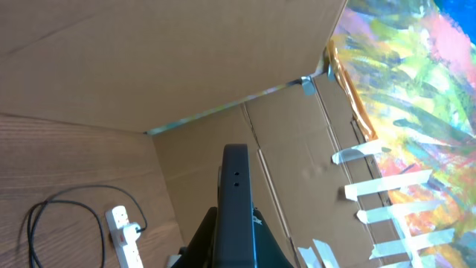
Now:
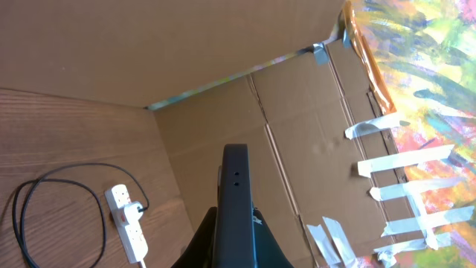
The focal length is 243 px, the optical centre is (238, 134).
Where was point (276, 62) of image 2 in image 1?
[268, 92]
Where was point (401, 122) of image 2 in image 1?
[383, 148]
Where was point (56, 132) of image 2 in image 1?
[65, 156]
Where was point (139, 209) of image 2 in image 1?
[137, 230]
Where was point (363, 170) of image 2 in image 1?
[350, 193]
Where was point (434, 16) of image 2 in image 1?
[407, 55]
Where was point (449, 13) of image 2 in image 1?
[419, 52]
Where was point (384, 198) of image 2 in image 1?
[371, 221]
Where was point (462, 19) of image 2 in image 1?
[430, 58]
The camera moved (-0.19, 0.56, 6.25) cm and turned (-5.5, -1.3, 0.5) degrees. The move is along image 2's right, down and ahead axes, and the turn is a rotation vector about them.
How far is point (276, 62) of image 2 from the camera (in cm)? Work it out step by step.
Same point in image 1: (268, 92)
Lens distortion: small
With the camera's turn undone = (268, 92) rotated by (5.5, 1.3, -0.5) degrees = (274, 67)
Parallax in y = 67 - 62 = 5 px, too small to triangulate
Depth by eye ~ 95.1 cm
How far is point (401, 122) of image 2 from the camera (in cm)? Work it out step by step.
Same point in image 1: (383, 148)
Lens distortion: small
With the camera's turn undone = (383, 148) rotated by (5.5, 1.3, -0.5) degrees = (390, 123)
Parallax in x = 390 - 401 = -11 px
Pixels from centre = 390 - 238 = 152 px
Depth = (focal length * move right - pixels from centre * move ahead) / parallax = (243 * (-0.19) - 152 * 6.25) / (-11) = (-46.17 - 950) / (-11) = -996.17 / (-11) = 90.6 cm
